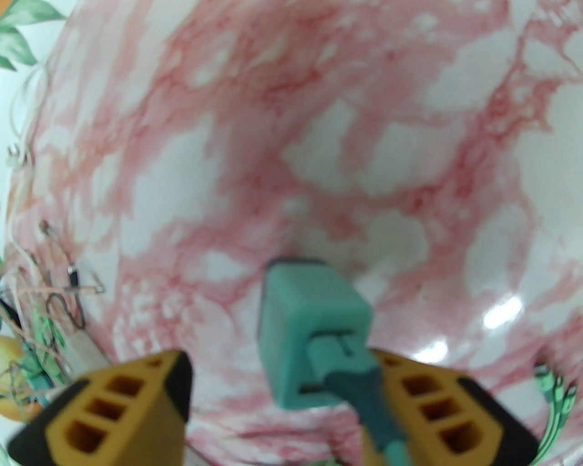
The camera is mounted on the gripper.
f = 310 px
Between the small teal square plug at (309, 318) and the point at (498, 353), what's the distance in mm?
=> roughly 96 mm
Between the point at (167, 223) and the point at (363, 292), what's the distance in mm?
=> roughly 110 mm
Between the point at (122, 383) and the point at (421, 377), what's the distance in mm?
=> roughly 84 mm
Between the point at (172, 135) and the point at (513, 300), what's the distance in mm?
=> roughly 184 mm
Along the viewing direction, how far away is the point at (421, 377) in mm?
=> It's roughly 68 mm from the lens.
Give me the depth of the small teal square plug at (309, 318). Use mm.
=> It's about 85 mm away.
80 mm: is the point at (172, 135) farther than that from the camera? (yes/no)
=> yes
